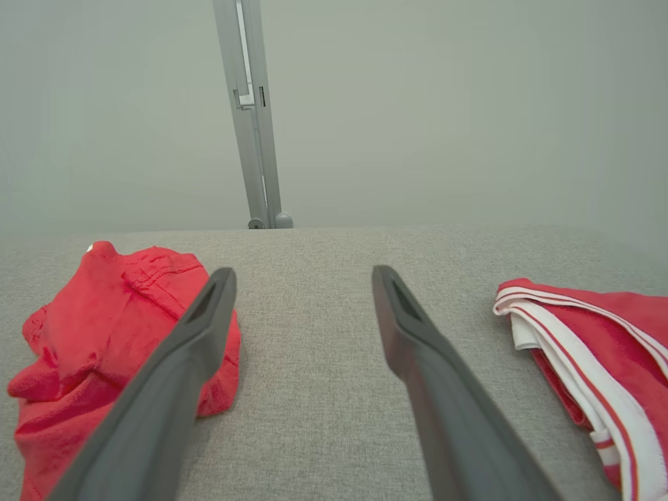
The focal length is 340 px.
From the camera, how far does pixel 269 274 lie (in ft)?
1.068

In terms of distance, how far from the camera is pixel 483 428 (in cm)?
6.5

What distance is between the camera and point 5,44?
533 millimetres

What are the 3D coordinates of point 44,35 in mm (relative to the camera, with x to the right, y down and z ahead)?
(-510, -383, 530)

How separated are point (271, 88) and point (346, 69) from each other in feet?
0.441

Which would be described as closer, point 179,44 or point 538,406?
point 538,406

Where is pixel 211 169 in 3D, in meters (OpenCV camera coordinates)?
(-0.240, -0.160, 0.652)

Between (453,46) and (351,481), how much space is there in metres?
0.623

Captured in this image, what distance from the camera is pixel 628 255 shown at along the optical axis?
36.6 cm

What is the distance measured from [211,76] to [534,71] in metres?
0.539

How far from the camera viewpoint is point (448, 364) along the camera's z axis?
77mm

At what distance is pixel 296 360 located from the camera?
0.240 metres

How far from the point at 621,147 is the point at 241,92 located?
0.675 metres

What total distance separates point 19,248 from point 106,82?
0.350m

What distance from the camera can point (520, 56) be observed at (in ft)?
1.904

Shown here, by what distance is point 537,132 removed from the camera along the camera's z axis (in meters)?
0.635

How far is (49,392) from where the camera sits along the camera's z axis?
163 millimetres

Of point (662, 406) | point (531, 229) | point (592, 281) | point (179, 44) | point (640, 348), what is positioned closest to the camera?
point (662, 406)

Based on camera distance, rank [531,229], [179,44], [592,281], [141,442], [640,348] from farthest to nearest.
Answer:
[179,44]
[531,229]
[592,281]
[640,348]
[141,442]

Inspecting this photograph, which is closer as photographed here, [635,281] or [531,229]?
[635,281]

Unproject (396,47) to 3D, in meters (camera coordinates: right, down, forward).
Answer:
(0.101, -0.331, 0.571)

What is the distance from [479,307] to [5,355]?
1.257ft

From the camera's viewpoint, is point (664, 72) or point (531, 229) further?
point (664, 72)
